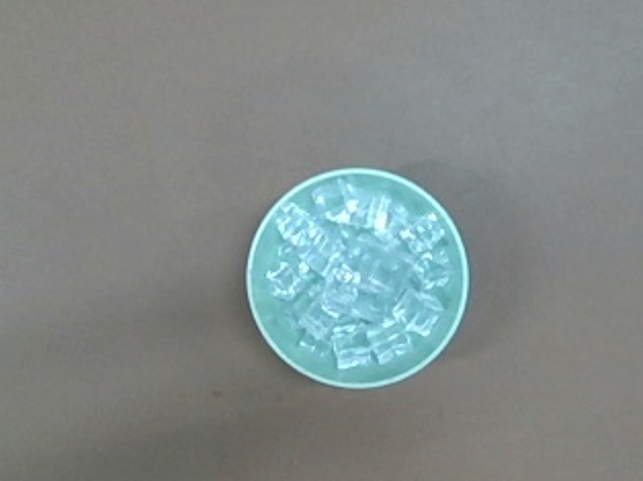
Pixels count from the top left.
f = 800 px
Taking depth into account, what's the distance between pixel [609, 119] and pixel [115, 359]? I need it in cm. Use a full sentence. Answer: The Euclidean distance from pixel [609, 119] to pixel [115, 359] measures 37.0 cm.
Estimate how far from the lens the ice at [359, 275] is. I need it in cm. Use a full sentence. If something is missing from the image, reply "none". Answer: The scene depth at the ice at [359, 275] is 49.6 cm.
